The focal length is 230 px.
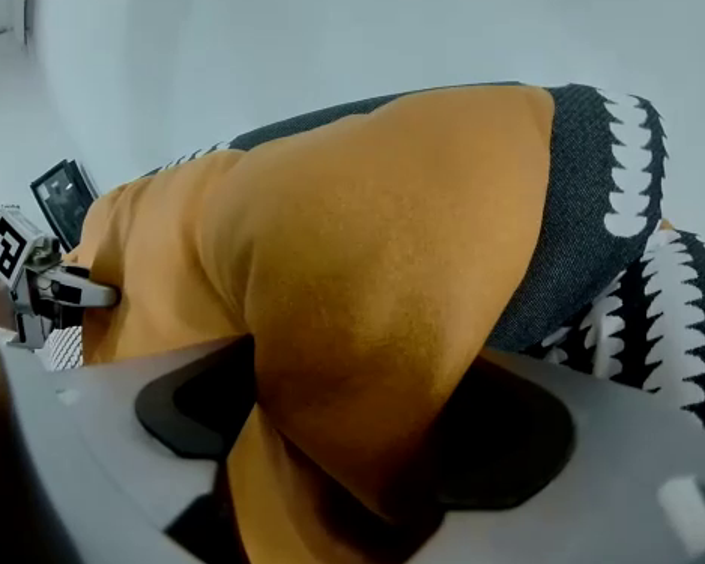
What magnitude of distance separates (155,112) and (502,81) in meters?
0.822

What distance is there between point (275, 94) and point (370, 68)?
0.174 metres

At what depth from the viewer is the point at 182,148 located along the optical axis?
46.5 centimetres

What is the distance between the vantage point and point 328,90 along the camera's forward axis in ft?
0.863

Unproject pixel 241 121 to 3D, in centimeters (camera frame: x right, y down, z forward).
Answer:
(-22.4, -31.0, 35.1)

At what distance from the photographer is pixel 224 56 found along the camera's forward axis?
258 mm

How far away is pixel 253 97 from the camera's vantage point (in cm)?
30.6

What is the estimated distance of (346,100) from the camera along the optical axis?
26.4 cm

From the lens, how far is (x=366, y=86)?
0.242m

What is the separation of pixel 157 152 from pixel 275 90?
0.575 m

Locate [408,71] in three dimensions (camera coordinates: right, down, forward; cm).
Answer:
(7.4, -26.5, 21.0)

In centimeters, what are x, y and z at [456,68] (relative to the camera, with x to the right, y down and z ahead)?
(13.0, -25.3, 18.7)

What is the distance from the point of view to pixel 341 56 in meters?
0.219

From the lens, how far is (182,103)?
361 millimetres

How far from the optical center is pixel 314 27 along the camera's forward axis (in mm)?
196

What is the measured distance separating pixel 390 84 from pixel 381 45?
55mm
